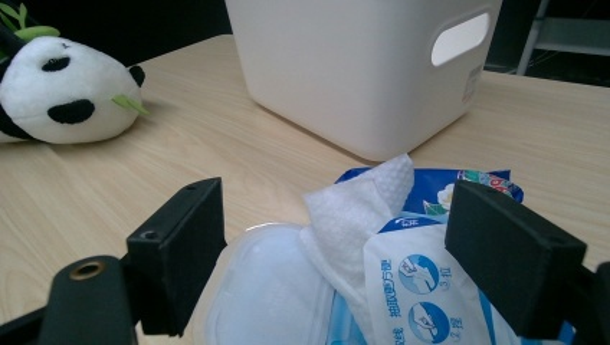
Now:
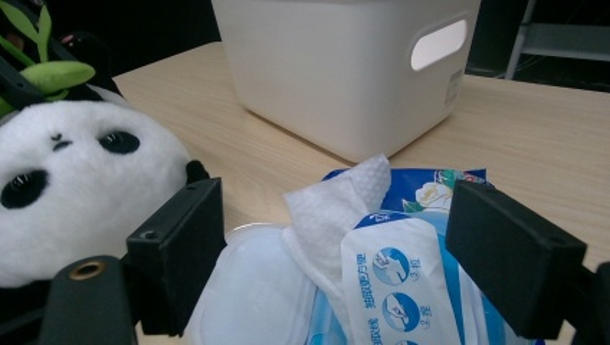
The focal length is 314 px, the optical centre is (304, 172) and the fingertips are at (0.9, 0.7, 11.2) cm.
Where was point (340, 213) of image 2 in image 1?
[363, 215]
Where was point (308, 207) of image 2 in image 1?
[329, 209]
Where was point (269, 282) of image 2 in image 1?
[285, 284]
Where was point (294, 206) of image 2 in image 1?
[314, 207]
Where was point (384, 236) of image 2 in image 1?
[412, 242]
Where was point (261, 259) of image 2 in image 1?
[277, 260]
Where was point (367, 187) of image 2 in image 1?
[390, 189]
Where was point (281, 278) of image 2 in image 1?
[298, 280]
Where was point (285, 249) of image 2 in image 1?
[302, 250]
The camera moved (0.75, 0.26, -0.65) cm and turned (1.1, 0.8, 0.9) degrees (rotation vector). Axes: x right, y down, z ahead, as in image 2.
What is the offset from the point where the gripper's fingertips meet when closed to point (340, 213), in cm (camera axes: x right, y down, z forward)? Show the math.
Same point in image 1: (363, 215)
Lens distortion: small
Corrected for the turn = (363, 215) rotated by (-1.1, -0.8, -0.9) degrees = (359, 220)
Shift in x = 359 − 340 = 19 px
Pixels from centre = 359 − 304 = 55 px
Depth = (focal length × move right − pixels from centre × move ahead) / shift = (314 × 0.75 − 55 × (-0.65)) / 19 = (235.5 − (-35.75)) / 19 = 271.25 / 19 = 14.3 cm
Right of the camera = (x − centre x) × depth / focal length = (340 − 304) × 14.3 / 314 = 1.6 cm
Down from the camera = (y − centre y) × depth / focal length = (213 − 172) × 14.3 / 314 = 1.9 cm
From the fingertips = (right, down, depth) − fingertips = (1.6, 1.9, 14.3) − (0.9, 0.7, 11.2) = (0.7, 1.2, 3.1) cm
Between the fingers? no
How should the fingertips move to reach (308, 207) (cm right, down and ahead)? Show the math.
Same point in image 1: (329, 209)
Lens distortion: small
Corrected for the turn = (329, 209) rotated by (-1.1, -0.8, -0.9) degrees = (325, 215)
Shift in x = 325 − 308 = 17 px
Pixels from centre = 325 − 304 = 21 px
Depth = (focal length × move right − pixels from centre × move ahead) / shift = (314 × 0.75 − 21 × (-0.65)) / 17 = (235.5 − (-13.65)) / 17 = 249.15 / 17 = 14.7 cm
Right of the camera = (x − centre x) × depth / focal length = (308 − 304) × 14.7 / 314 = 0.2 cm
Down from the camera = (y − centre y) × depth / focal length = (207 − 172) × 14.7 / 314 = 1.6 cm
From the fingertips = (right, down, depth) − fingertips = (0.2, 1.6, 14.7) − (0.9, 0.7, 11.2) = (-0.7, 0.9, 3.5) cm
Between the fingers? no
